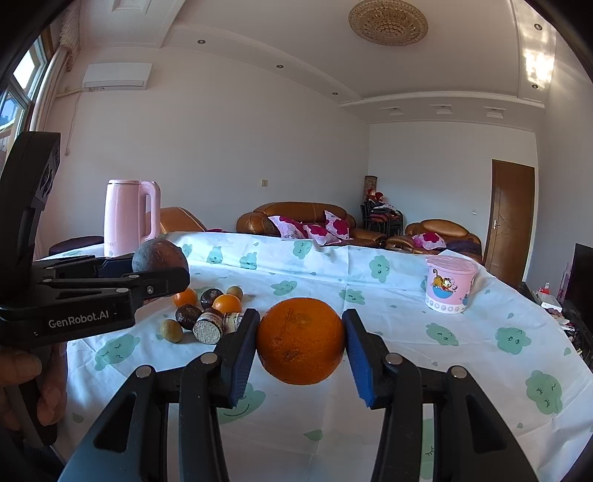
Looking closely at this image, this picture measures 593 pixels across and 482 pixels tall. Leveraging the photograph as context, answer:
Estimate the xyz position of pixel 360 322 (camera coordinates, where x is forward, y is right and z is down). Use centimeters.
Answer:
(10.3, 2.9, 3.2)

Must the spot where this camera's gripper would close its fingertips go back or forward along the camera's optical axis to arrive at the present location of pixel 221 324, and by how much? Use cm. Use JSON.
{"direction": "forward", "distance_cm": 10.8}

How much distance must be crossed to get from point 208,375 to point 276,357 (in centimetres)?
3.3

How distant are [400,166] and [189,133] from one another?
12.245 ft

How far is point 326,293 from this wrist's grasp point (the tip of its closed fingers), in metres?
0.270

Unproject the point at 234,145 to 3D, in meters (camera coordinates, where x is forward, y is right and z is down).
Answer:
(2.495, -0.795, -1.361)

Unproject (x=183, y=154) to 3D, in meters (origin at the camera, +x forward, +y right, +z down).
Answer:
(2.100, -1.276, -1.115)

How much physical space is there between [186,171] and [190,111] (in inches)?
29.21

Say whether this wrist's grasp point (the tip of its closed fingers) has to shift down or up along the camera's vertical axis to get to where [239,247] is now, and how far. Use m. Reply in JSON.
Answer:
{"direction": "up", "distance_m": 0.056}

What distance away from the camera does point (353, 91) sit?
3053 millimetres

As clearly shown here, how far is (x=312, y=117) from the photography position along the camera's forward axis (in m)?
3.208

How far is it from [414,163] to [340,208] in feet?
6.018

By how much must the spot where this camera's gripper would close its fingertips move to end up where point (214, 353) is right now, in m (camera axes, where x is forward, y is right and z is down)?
(-0.052, -0.034, 0.001)

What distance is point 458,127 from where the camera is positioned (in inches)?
115.78

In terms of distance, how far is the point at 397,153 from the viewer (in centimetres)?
393.8

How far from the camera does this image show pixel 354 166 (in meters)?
4.114

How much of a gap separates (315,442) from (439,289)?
0.314 metres

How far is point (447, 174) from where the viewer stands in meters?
3.291

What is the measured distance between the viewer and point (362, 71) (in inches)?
93.85

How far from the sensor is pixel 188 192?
2241 mm

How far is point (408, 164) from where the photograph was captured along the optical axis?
379.7 centimetres

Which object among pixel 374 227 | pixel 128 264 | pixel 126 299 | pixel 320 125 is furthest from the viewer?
pixel 374 227

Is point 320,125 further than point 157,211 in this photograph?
Yes

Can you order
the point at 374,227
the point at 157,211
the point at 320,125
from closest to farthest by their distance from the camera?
the point at 157,211
the point at 320,125
the point at 374,227

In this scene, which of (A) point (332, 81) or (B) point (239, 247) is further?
(A) point (332, 81)

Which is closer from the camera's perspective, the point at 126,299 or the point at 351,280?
the point at 126,299

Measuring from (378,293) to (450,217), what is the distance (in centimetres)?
395.6
